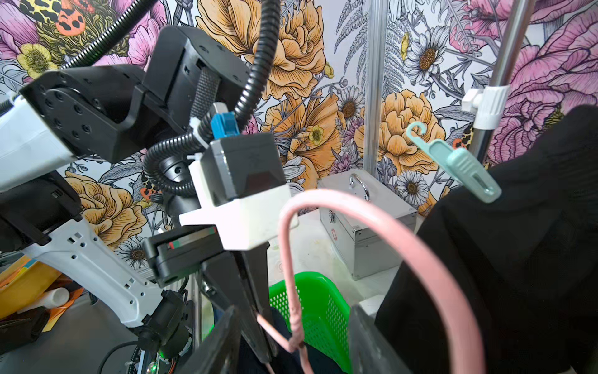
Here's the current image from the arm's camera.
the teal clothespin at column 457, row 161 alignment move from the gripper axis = right by 104 millimetres, up by 46 millimetres
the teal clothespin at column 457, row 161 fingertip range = 132 millimetres
